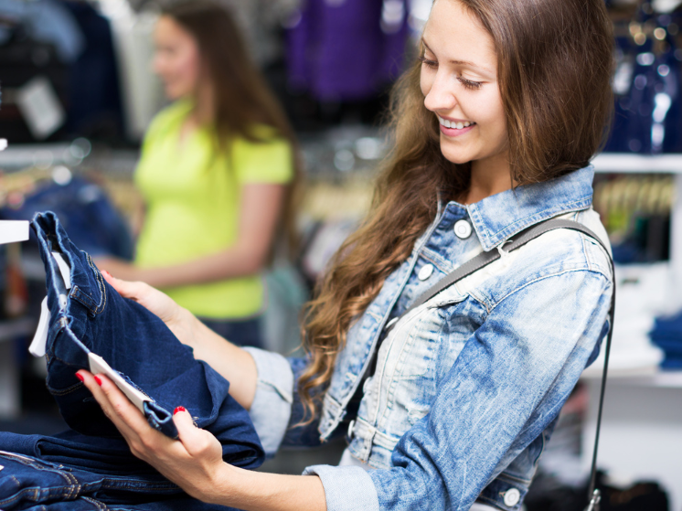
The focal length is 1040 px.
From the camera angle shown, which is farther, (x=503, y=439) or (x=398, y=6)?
(x=398, y=6)

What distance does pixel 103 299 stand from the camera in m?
1.25

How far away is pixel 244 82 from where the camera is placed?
3.03 meters

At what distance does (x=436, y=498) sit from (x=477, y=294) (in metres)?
0.27

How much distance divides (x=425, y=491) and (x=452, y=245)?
37 centimetres

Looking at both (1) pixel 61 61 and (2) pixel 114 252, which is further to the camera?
(1) pixel 61 61

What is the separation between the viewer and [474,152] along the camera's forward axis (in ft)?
4.53

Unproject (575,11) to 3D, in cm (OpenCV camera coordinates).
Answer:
(29, -31, 134)

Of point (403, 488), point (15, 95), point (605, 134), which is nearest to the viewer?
point (403, 488)

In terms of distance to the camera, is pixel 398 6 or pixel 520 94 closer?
pixel 520 94

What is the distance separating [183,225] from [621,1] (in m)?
1.31

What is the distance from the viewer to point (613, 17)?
2589 millimetres

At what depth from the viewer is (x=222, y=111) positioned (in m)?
2.98

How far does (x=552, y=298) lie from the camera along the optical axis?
1.27m

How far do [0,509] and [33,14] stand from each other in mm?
4269

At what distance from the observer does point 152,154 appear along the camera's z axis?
120 inches

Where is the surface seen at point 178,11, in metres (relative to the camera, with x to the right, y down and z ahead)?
(-0.48, -0.72, 3.08)

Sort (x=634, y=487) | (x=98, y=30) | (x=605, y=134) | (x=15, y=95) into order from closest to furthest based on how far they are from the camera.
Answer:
(x=605, y=134) → (x=634, y=487) → (x=15, y=95) → (x=98, y=30)

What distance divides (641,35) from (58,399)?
178 cm

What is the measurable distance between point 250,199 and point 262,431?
144cm

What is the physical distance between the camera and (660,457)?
2.63 metres

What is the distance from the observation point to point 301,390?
160cm

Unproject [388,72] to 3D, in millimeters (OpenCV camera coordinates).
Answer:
(263, -1010, 5819)
